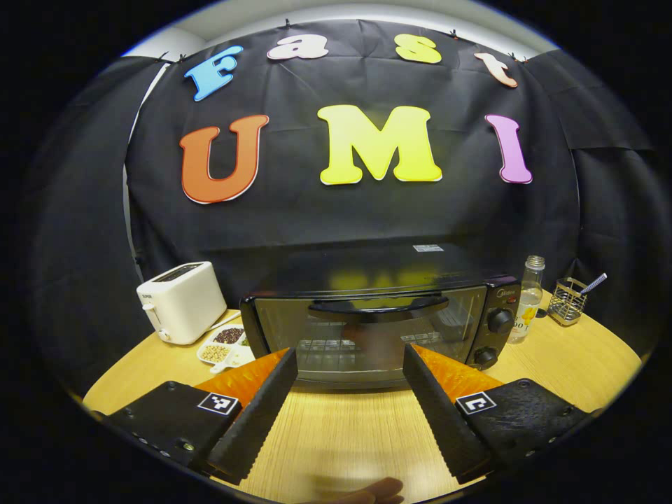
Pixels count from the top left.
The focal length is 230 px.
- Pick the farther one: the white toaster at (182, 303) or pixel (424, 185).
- Pixel (424, 185), it's more distant.
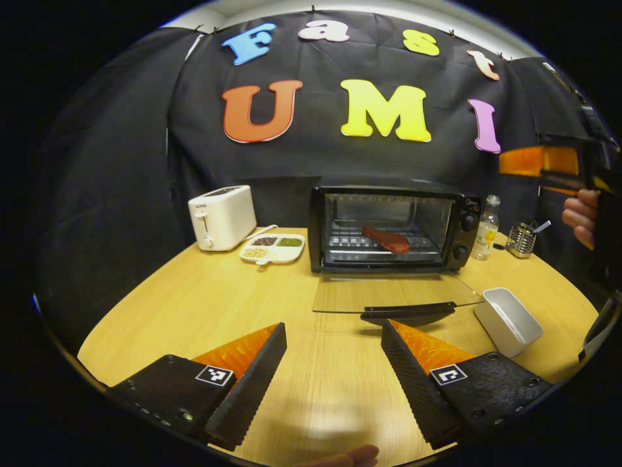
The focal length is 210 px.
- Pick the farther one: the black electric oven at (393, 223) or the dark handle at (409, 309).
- The black electric oven, it's more distant.
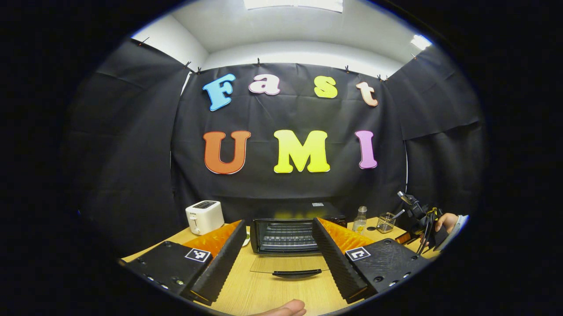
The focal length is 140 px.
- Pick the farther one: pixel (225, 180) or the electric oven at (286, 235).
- Pixel (225, 180), it's more distant.
